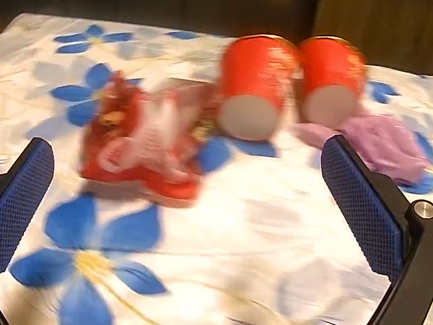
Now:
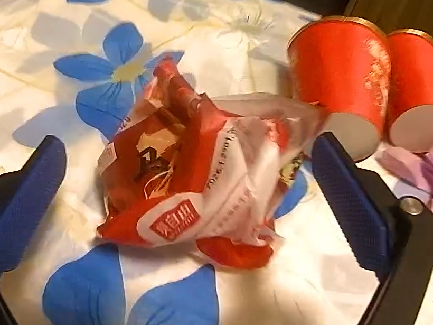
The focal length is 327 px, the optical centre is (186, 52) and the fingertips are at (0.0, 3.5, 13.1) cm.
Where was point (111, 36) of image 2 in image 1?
[91, 72]
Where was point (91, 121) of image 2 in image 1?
[76, 123]
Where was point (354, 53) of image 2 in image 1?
[256, 57]
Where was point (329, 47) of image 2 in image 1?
[240, 57]
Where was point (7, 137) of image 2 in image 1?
[20, 136]
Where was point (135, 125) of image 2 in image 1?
[100, 113]
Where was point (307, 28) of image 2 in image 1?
[228, 47]
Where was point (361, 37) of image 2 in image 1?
[265, 45]
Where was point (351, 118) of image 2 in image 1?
[249, 98]
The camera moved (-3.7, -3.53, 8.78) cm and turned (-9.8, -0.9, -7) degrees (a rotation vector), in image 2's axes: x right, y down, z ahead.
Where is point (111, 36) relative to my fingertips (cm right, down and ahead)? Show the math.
Match in image 1: (91, 72)
Lens distortion: small
Corrected for the turn = (91, 72) rotated by (9.8, 0.9, 7) degrees = (98, 5)
Parallax in y = 5 - 36 = -31 px
Pixels from centre = 5 - 52 = -47 px
Depth = (focal length * move down - pixels from centre * move ahead) / parallax = (327 * (-3.53) - (-47) * 8.78) / (-31) = (-1154.31 - (-412.66)) / (-31) = -741.65 / (-31) = 23.9 cm
Right of the camera = (x - centre x) * depth / focal length = (111 - 186) * 23.9 / 327 = -5.5 cm
Down from the camera = (y - centre y) * depth / focal length = (36 - 52) * 23.9 / 327 = -1.2 cm
Offset = (right, down, depth) - fingertips = (-5.5, -1.2, 23.9) - (0.0, 3.5, 13.1) = (-5.5, -4.7, 10.8) cm
Between the fingers? no
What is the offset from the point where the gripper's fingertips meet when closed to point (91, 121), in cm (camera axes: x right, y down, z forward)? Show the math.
Match in image 1: (76, 123)
Lens distortion: small
Corrected for the turn = (76, 123) rotated by (9.8, 0.9, 7) degrees = (79, 53)
Parallax in y = 53 - 121 = -68 px
Pixels from centre = 53 - 52 = 1 px
Depth = (focal length * move down - pixels from centre * move ahead) / parallax = (327 * (-3.53) - 1 * 8.78) / (-68) = (-1154.31 - 8.78) / (-68) = -1163.09 / (-68) = 17.1 cm
Right of the camera ~ -5.2 cm
Down from the camera ~ 3.8 cm
Offset = (right, down, depth) - fingertips = (-5.2, 3.8, 17.1) - (0.0, 3.5, 13.1) = (-5.2, 0.3, 4.0) cm
Between the fingers? no
